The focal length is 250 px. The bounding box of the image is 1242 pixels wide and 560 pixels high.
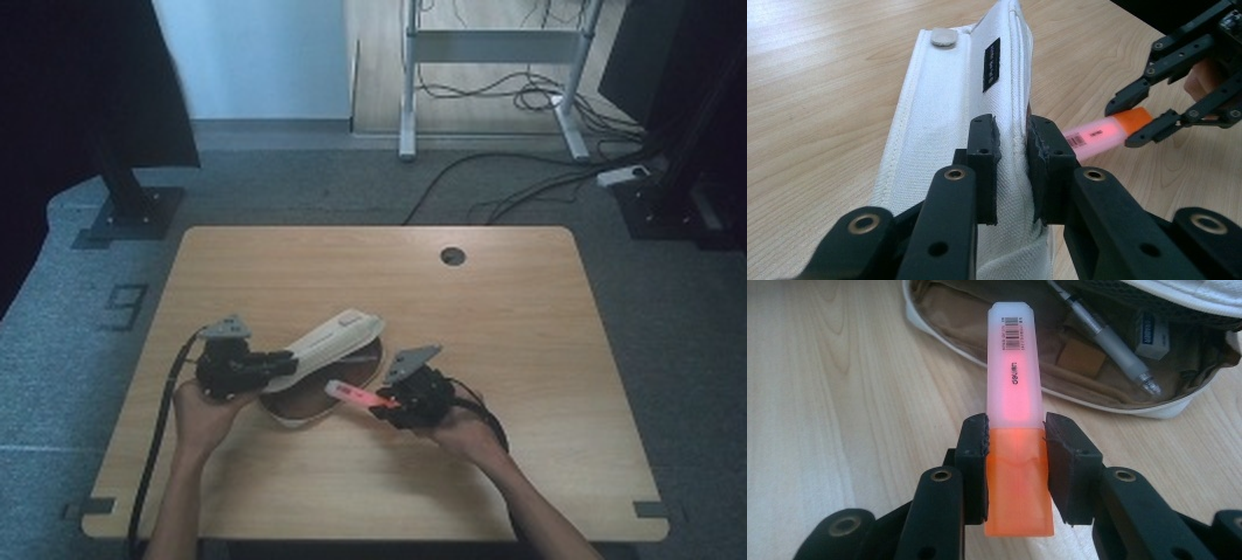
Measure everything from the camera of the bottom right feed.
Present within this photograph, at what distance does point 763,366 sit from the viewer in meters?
0.181

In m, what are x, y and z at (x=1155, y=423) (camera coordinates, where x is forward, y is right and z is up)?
(0.160, 0.102, -0.002)

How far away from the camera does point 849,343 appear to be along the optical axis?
19.1 cm

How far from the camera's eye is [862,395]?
170 mm

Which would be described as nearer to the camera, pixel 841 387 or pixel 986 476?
pixel 986 476

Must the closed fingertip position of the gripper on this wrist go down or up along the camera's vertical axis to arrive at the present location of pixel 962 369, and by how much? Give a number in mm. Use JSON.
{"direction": "up", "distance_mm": 42}

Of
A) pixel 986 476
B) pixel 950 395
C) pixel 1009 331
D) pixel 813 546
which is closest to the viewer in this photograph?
pixel 813 546

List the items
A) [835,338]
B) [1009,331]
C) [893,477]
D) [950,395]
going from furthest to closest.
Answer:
[835,338] > [950,395] > [893,477] > [1009,331]

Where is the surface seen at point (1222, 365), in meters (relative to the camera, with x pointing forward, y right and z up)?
(0.156, 0.141, 0.033)

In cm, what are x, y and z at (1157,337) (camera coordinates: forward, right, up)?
(17.1, 11.1, 5.6)

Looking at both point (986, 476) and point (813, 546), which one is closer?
point (813, 546)

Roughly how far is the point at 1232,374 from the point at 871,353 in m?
0.258

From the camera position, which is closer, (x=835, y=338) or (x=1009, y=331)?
(x=1009, y=331)

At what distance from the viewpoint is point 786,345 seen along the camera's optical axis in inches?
7.47

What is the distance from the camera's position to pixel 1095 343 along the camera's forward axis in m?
0.178

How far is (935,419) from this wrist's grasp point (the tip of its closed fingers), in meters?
0.068

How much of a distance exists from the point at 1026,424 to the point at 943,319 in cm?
14.2

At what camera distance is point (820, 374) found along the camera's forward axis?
17.8 centimetres

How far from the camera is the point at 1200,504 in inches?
5.46

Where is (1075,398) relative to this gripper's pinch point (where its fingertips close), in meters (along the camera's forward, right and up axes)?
(0.049, 0.043, 0.020)

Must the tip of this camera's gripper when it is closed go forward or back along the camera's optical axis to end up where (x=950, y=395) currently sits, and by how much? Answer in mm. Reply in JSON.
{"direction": "forward", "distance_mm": 57}

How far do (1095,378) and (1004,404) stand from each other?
0.320 feet

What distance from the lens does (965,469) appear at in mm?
70

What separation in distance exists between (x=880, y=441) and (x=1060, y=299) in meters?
0.167

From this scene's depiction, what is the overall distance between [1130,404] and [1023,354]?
87 mm

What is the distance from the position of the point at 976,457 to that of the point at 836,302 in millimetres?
218

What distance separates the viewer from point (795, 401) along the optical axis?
6.65 inches
